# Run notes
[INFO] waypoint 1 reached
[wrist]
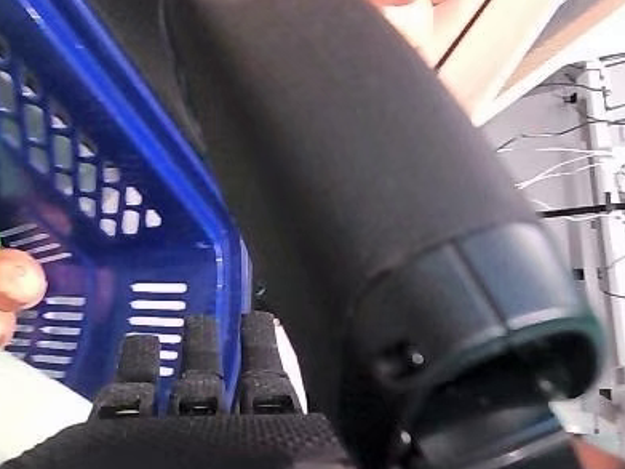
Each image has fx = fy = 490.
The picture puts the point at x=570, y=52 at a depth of 52 cm.
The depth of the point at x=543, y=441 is 6 cm.
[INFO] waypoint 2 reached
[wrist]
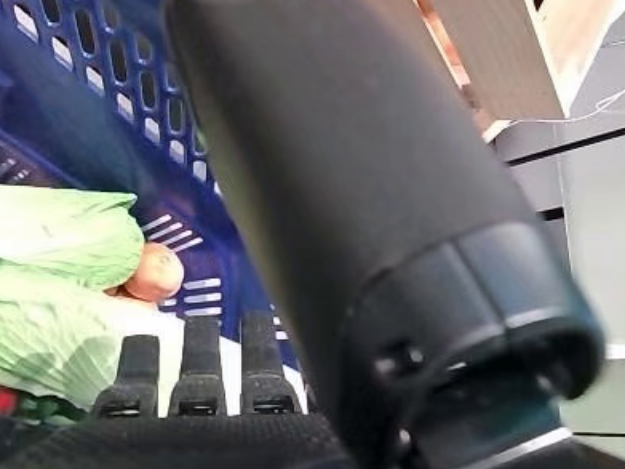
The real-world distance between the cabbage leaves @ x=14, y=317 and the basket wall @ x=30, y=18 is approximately 19 cm.
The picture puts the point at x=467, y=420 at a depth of 6 cm.
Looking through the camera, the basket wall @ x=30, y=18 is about 30 cm away.
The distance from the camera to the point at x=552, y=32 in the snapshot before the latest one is 53 cm.
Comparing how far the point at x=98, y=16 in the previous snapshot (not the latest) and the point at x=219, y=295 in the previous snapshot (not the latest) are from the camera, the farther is the point at x=219, y=295 in the previous snapshot (not the latest).
